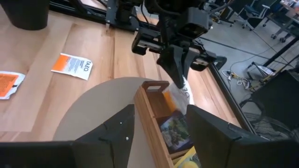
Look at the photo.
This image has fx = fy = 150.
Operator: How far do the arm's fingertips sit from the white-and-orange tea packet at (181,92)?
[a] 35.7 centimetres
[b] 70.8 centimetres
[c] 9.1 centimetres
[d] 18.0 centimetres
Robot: d
